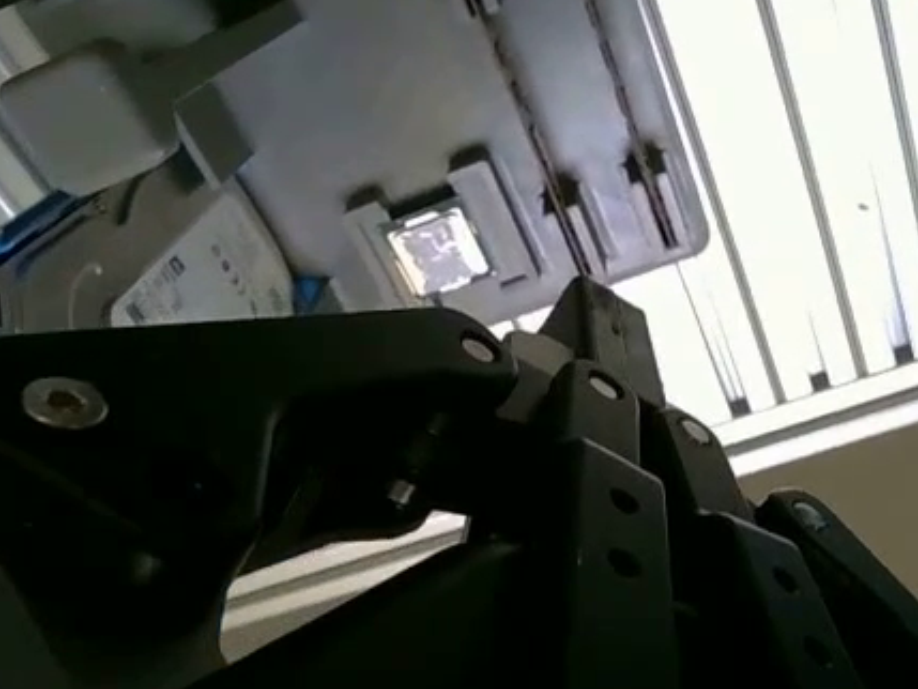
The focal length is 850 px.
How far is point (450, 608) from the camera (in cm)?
7.9
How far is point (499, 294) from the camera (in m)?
0.364
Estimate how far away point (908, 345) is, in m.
0.392
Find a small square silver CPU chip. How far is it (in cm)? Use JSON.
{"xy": [437, 249], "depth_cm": 34.4}
